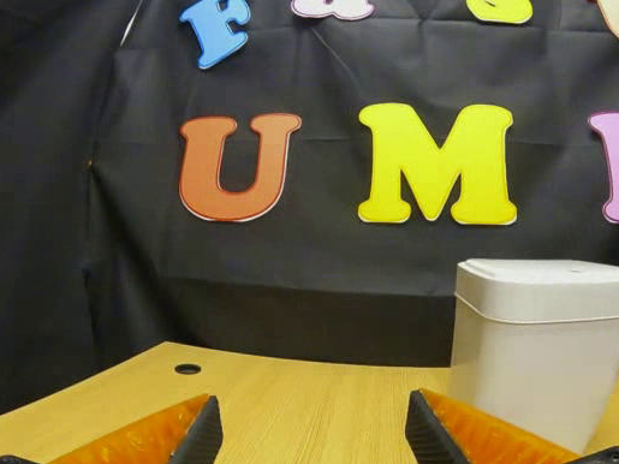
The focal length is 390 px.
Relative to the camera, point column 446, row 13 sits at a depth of 79 centimeters.
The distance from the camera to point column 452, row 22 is 79 centimeters.
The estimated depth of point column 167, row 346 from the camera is 80 centimeters.
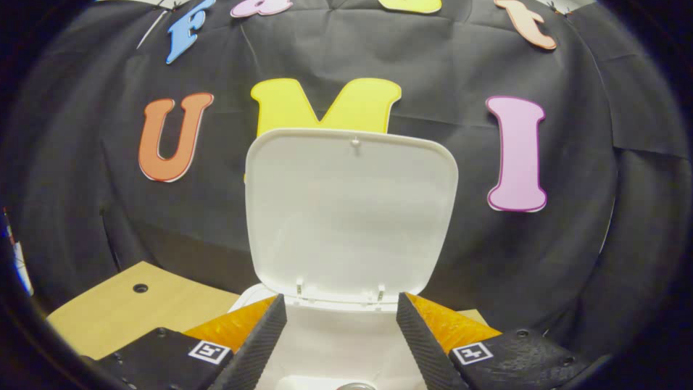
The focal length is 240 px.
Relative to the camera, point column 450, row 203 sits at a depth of 19 centimeters.
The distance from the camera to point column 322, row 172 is 19 centimeters.
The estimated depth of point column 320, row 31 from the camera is 45 centimeters.
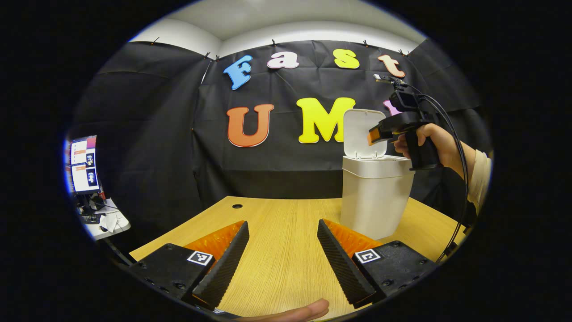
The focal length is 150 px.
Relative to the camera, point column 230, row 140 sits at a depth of 78 centimeters.
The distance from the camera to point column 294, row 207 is 64 centimeters.
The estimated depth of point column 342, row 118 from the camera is 72 centimeters.
